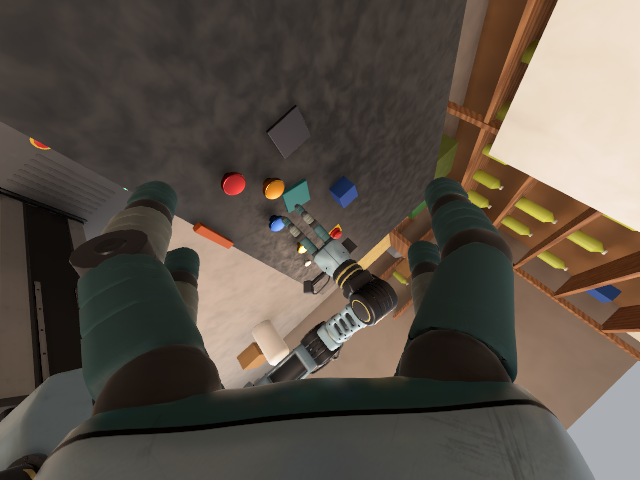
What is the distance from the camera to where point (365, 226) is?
1260mm

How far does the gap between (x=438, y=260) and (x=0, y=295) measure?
2.803 feet

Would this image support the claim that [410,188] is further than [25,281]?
Yes

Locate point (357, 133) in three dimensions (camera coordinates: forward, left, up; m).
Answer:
(0.754, -0.115, 0.327)

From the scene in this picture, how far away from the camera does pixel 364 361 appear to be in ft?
11.861

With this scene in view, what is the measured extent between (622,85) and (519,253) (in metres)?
2.958

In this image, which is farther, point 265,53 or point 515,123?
point 515,123

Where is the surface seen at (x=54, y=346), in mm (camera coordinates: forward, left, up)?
(536, 579, -232)

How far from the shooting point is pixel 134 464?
2.7 cm

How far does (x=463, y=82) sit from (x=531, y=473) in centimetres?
311.5

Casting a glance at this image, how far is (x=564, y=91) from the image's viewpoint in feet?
4.215

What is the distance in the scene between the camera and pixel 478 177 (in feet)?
8.191

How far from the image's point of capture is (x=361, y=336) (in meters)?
3.750

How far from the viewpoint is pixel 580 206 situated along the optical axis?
2448 mm

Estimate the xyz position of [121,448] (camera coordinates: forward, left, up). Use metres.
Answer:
(0.029, 0.023, -0.024)

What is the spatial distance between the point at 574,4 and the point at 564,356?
3615 millimetres

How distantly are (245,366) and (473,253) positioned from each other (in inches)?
148.89

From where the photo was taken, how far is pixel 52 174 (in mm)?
766

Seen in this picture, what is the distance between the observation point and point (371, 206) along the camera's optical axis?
1150 mm

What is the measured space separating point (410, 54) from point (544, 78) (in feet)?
3.927

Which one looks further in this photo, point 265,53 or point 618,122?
point 618,122

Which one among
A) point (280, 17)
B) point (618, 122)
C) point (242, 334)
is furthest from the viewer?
point (242, 334)

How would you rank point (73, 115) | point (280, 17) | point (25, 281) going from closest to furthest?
point (73, 115)
point (280, 17)
point (25, 281)
